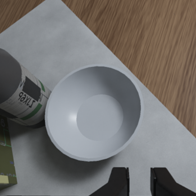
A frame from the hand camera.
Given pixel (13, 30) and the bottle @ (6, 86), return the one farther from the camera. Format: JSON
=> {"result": "pixel (13, 30)"}
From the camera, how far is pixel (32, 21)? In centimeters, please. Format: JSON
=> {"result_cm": 36.3}
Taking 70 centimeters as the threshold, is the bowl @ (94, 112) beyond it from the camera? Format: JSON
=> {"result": false}
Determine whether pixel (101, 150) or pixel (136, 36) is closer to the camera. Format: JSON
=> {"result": "pixel (101, 150)"}
